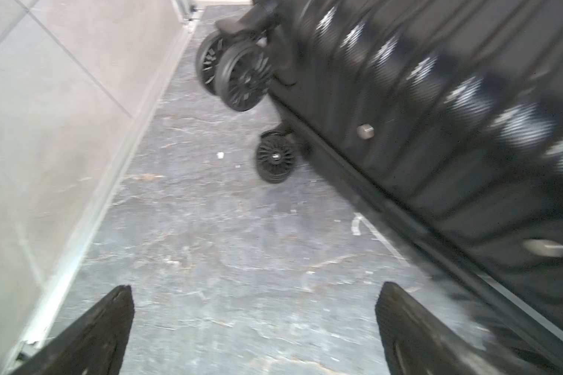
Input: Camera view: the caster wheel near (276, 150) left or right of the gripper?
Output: right
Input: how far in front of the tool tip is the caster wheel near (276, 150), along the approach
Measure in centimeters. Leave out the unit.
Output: 21.9
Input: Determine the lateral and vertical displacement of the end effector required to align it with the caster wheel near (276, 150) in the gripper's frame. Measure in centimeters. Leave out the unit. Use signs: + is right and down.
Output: (2.7, 3.7)
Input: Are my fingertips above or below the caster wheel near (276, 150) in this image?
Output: below
